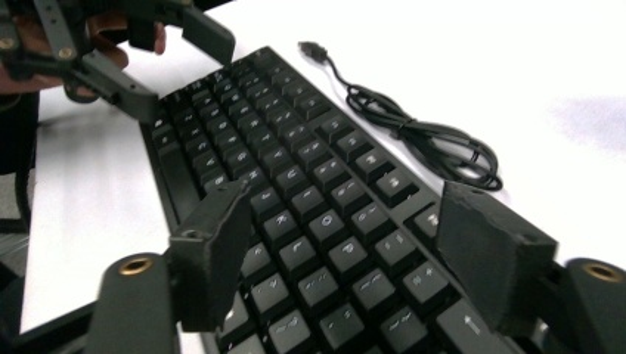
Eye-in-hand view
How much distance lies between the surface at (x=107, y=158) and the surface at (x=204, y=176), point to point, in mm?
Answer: 115 mm
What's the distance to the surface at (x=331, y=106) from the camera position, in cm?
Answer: 22 cm
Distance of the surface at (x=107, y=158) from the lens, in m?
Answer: 0.25 m
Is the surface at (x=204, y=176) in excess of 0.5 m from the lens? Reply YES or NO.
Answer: NO
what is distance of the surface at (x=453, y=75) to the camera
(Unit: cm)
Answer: 24 cm
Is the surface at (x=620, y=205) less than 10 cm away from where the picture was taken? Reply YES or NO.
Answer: NO
